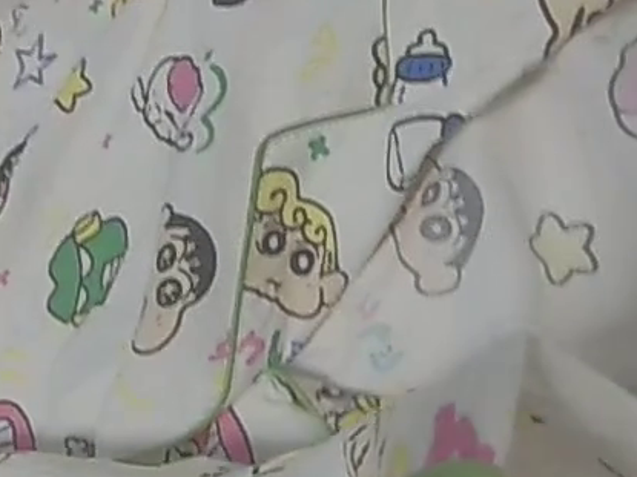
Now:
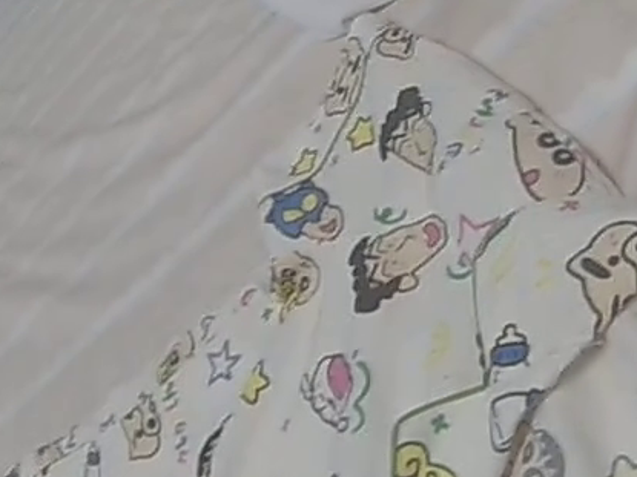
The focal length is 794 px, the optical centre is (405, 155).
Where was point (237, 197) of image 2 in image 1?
out of view
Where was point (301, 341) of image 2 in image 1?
[138, 38]
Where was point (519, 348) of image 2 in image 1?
[437, 61]
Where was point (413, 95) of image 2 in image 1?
out of view
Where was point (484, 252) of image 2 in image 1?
out of view
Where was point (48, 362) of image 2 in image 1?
out of view
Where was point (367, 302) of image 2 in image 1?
out of view
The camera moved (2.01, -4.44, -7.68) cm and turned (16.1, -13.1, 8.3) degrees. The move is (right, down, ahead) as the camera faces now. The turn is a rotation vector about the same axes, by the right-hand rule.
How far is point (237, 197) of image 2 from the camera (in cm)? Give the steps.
Match in image 1: out of view, so can't triangulate
Estimated depth ≈ 54.0 cm
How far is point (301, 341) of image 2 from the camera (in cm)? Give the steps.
Match in image 1: (138, 38)
Lens distortion: too large to triangulate
Estimated depth ≈ 42.9 cm
